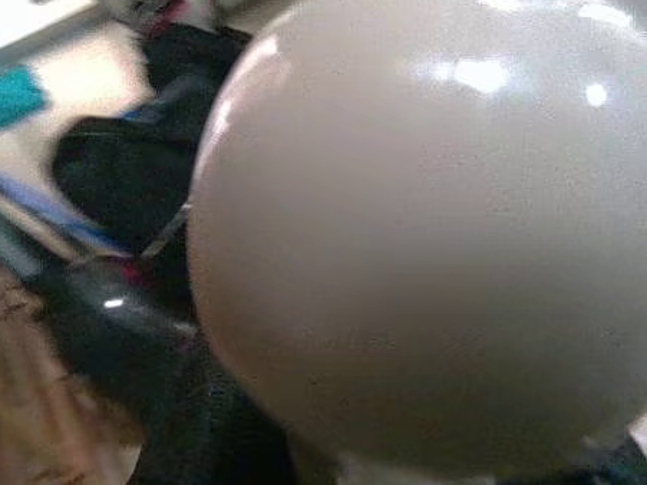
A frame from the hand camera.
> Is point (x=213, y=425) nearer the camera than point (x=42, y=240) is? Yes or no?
Yes
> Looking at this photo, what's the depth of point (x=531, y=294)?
Roughly 49 mm
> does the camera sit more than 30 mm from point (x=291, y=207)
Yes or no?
Yes
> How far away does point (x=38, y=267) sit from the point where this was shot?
Roughly 676 mm
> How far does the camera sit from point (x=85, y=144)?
Roughly 822 mm
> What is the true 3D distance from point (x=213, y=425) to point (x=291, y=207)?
Roughly 25 mm
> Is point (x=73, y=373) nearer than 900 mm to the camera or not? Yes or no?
Yes
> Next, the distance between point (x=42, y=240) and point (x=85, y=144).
Roughly 172 mm
